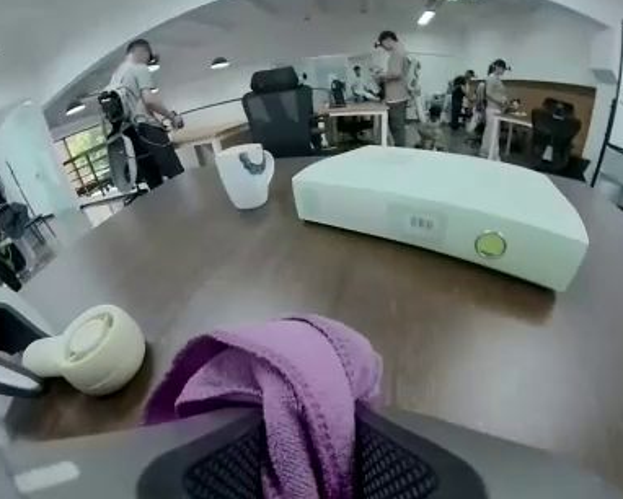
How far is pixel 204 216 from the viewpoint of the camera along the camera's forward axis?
406mm

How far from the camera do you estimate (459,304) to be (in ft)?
0.610

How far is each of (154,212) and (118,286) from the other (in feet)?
0.830

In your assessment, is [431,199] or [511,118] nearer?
[431,199]

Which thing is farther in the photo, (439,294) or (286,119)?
(286,119)

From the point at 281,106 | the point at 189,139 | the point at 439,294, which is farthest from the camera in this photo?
the point at 189,139

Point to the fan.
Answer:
(85, 351)

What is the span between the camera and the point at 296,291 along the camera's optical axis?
224 mm

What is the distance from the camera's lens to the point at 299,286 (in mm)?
230

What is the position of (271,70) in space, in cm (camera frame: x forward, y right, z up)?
(159.5, -28.9, 129.3)

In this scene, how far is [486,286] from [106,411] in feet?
1.119

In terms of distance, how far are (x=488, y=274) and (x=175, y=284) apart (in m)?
0.331

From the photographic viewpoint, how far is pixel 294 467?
0.230ft

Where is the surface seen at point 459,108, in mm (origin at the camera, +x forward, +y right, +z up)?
(3887, 2680, 2681)

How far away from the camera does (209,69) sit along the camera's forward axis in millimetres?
3968

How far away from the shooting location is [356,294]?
0.695 feet

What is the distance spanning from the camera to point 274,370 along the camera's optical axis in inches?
3.29

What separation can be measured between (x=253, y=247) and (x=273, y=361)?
0.740 feet
